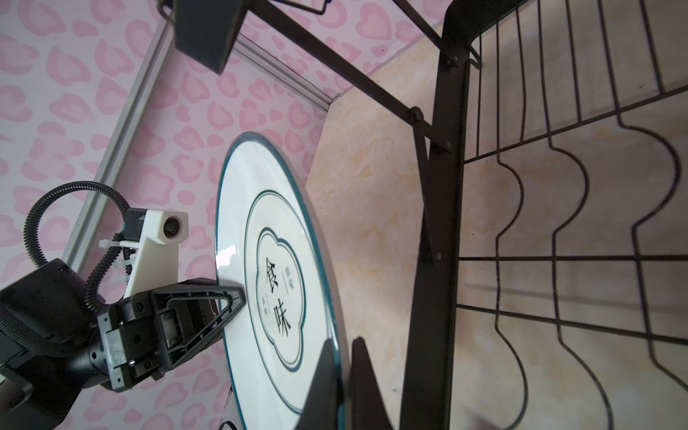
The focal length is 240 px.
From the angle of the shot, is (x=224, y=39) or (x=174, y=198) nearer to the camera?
(x=224, y=39)

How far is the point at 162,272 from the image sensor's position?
0.242 meters

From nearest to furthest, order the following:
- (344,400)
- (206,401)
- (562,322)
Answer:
(344,400) → (562,322) → (206,401)

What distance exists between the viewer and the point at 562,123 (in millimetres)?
190

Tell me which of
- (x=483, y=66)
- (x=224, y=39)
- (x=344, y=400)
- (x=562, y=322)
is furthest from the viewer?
(x=483, y=66)

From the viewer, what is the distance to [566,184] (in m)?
0.178

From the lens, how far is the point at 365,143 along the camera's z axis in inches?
17.77

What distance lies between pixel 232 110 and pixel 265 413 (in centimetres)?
64.0

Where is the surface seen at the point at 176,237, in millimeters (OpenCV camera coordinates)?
(-172, 20, 250)

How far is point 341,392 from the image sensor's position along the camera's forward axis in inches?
2.67

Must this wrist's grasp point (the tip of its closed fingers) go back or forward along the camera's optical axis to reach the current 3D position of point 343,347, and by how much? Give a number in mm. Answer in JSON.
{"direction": "back", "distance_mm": 17}

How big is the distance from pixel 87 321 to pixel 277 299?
21.3 cm

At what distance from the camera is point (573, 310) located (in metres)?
0.158

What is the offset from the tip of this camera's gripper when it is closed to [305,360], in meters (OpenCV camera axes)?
(-0.019, 0.024, 0.039)

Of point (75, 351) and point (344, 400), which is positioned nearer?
point (344, 400)

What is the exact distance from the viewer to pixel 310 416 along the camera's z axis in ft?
0.195

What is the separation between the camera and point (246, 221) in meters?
0.189

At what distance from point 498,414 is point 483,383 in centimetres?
1.9

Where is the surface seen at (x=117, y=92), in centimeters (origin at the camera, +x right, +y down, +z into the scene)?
(-47.7, -24.8, 51.0)

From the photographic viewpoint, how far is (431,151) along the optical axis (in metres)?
0.209

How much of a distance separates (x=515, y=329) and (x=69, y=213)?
2.467 ft

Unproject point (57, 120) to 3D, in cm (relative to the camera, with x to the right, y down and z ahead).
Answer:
(-55.6, -17.7, 47.0)

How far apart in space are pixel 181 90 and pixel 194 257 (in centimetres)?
37.6

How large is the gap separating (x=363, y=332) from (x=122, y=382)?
0.784ft

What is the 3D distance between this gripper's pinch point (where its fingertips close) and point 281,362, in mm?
86

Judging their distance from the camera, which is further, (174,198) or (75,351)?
(174,198)

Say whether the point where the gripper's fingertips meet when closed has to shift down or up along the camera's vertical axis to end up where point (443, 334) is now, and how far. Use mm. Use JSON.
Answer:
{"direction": "down", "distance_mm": 37}
